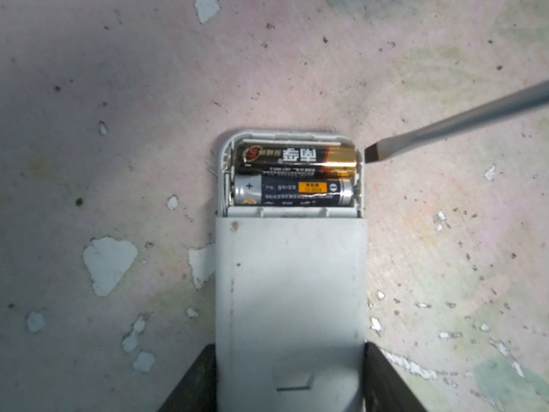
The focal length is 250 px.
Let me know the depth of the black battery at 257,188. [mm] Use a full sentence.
Measured from the camera, the black battery at 257,188 is 89 millimetres away.
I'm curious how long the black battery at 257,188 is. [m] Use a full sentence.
Measured along its longest side, the black battery at 257,188 is about 0.044 metres.
